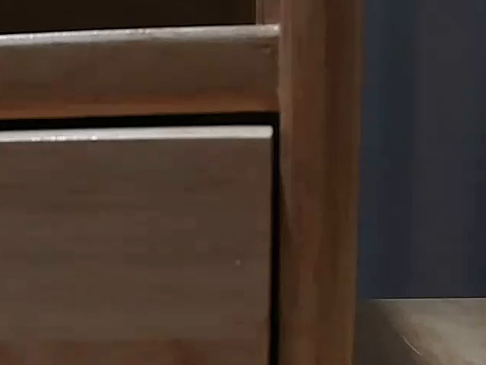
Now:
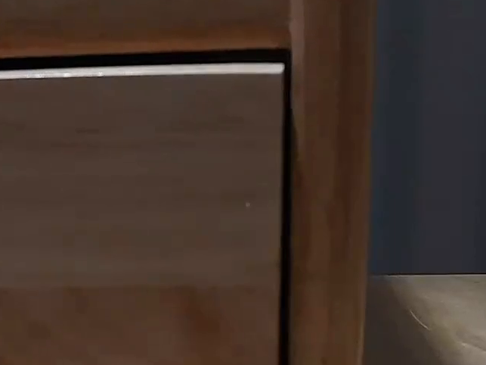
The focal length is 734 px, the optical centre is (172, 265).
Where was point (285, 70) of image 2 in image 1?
[273, 134]
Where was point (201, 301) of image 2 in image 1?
[192, 354]
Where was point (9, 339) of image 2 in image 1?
out of view
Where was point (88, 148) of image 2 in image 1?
[83, 208]
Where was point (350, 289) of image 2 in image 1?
[337, 342]
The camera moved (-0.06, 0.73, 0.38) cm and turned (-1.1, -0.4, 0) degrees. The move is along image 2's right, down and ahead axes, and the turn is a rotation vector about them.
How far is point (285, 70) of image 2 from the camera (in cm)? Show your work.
Same point in image 1: (273, 134)
Lens distortion: small
Without the rotation = (273, 134) rotated by (1.1, 0.4, 0) degrees = (279, 119)
Parallax in y = 119 - 70 = 49 px
Pixels from centre = 119 - 265 = -146 px
Depth = (focal length · move down - pixels from centre · move ahead) / parallax = (734 · 0.73 - (-146) · 0.38) / 49 = (535.82 - (-55.48)) / 49 = 591.3 / 49 = 12.1 cm
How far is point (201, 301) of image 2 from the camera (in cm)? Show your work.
Same point in image 1: (192, 354)
Lens distortion: small
Without the rotation = (192, 354) rotated by (1.1, 0.4, 0) degrees = (197, 340)
Parallax in y = 340 - 301 = 39 px
Pixels from centre = 340 - 265 = 75 px
Depth = (focal length · move down - pixels from centre · move ahead) / parallax = (734 · 0.73 - 75 · 0.38) / 39 = (535.82 - 28.5) / 39 = 507.32 / 39 = 13.0 cm
